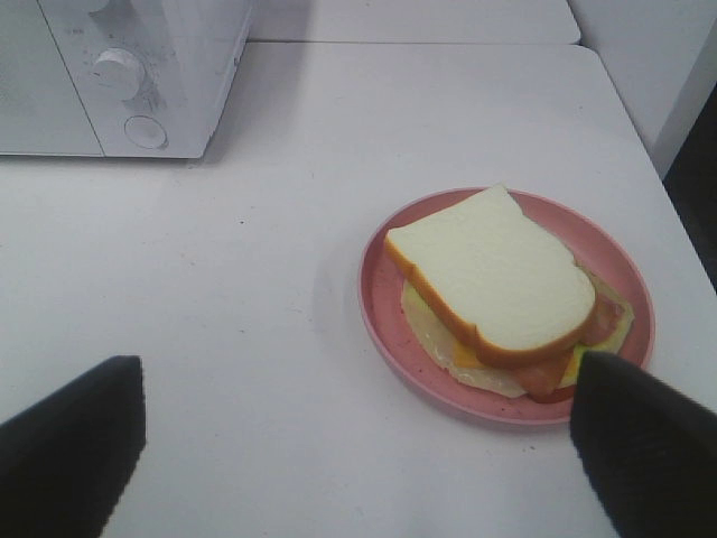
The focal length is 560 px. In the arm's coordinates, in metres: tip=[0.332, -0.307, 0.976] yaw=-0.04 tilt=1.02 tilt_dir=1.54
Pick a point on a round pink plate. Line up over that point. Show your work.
Round pink plate: at (387, 325)
Spot straight below the gripper: below the image
Error right in the image ≈ 0.025 m
Error up in the image ≈ 0.156 m
Image right, in the arm's axes = (cos(yaw), sin(yaw)) = (cos(-0.04), sin(-0.04)) = (0.999, -0.040)
Image up, in the arm's axes = (-sin(yaw), cos(yaw)) = (0.040, 0.999)
Move = error right * image right + error up * image up = 0.025 * (0.999, -0.040) + 0.156 * (0.040, 0.999) = (0.031, 0.155) m
New position = tip + move = (0.332, -0.307) + (0.031, 0.155) = (0.363, -0.152) m
Length of the move = sqrt(0.031^2 + 0.155^2) = 0.158 m
Lined up to begin with (within 0.02 m)? 0.158 >= 0.02, so no
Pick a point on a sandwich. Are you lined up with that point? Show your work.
Sandwich: at (493, 286)
Spot straight below the gripper: below the image
Error right in the image ≈ 0.093 m
Error up in the image ≈ 0.157 m
Image right, in the arm's axes = (cos(yaw), sin(yaw)) = (cos(-0.04), sin(-0.04)) = (0.999, -0.040)
Image up, in the arm's axes = (-sin(yaw), cos(yaw)) = (0.040, 0.999)
Move = error right * image right + error up * image up = 0.093 * (0.999, -0.040) + 0.157 * (0.040, 0.999) = (0.099, 0.153) m
New position = tip + move = (0.332, -0.307) + (0.099, 0.153) = (0.431, -0.154) m
Length of the move = sqrt(0.099^2 + 0.153^2) = 0.182 m
Lined up (within 0.02 m)? 0.182 >= 0.02, so no
